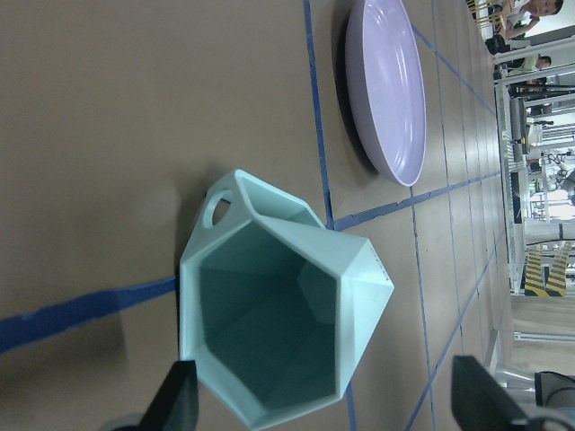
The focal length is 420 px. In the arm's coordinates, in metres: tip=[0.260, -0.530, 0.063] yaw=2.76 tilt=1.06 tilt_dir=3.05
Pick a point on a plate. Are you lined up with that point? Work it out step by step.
Plate: at (382, 57)
Going straight down, the gripper lands at: (322, 366)
Gap right in the image ~ 0.255 m
Gap up in the image ~ 0.262 m
Image right, in the arm's axes = (cos(yaw), sin(yaw)) = (cos(2.76), sin(2.76)) = (-0.928, 0.372)
Image up, in the arm's axes = (-sin(yaw), cos(yaw)) = (-0.372, -0.928)
Move = gap right * image right + gap up * image up = 0.255 * (-0.928, 0.372) + 0.262 * (-0.372, -0.928) = (-0.334, -0.148) m
Target = tip + move = (0.260, -0.530) + (-0.334, -0.148) = (-0.074, -0.678) m
Length of the move = sqrt((-0.334)**2 + (-0.148)**2) = 0.365 m
Lined up (within 0.02 m)? 0.365 >= 0.02, so no
